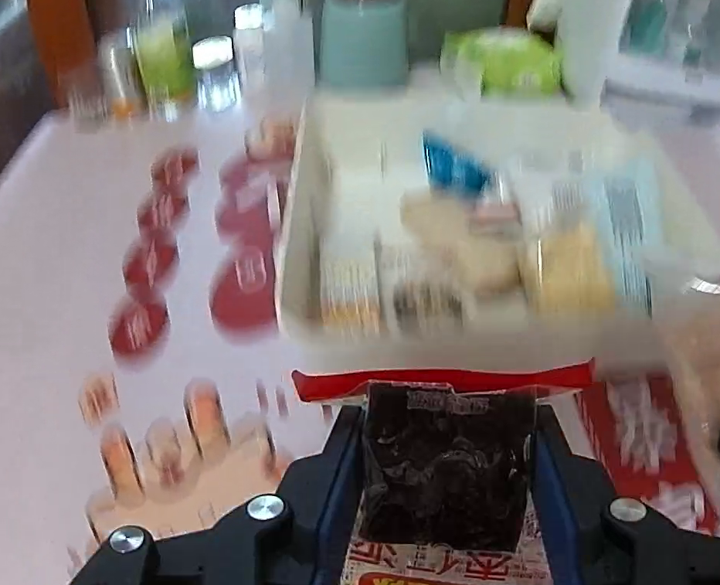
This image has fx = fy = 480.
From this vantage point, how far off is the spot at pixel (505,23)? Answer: 22.9 in or so.
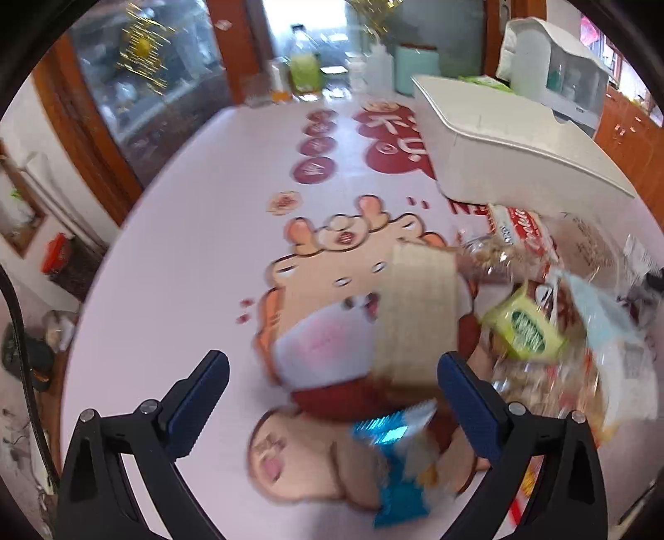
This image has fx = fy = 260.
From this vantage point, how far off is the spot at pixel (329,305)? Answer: 7.4 in or so.
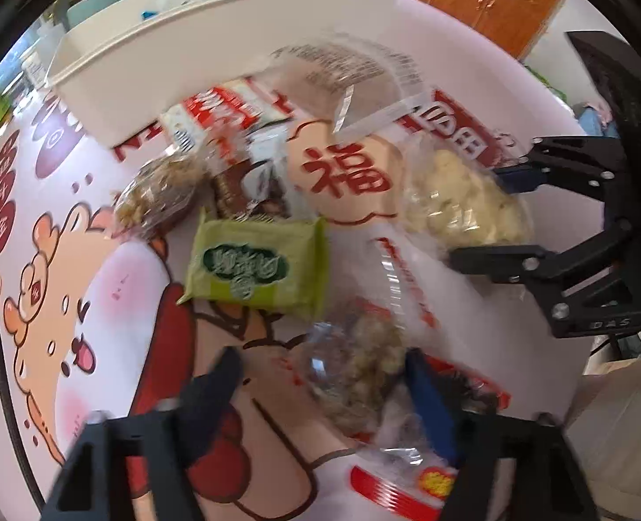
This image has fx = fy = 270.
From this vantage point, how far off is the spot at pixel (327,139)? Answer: 6.5 in or so.
